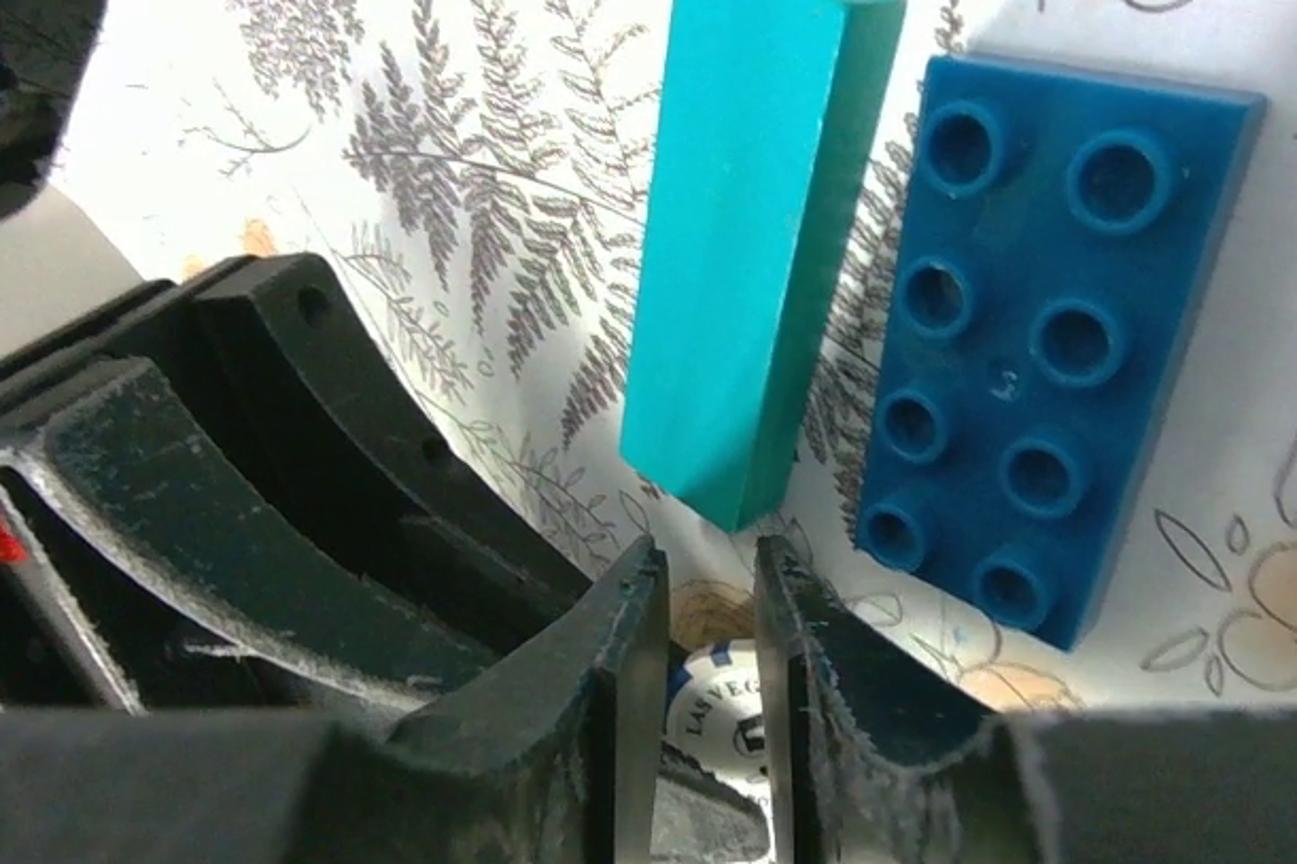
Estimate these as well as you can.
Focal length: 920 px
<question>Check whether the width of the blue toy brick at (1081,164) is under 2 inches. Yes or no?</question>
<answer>yes</answer>
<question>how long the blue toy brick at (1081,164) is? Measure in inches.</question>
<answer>2.4 inches</answer>
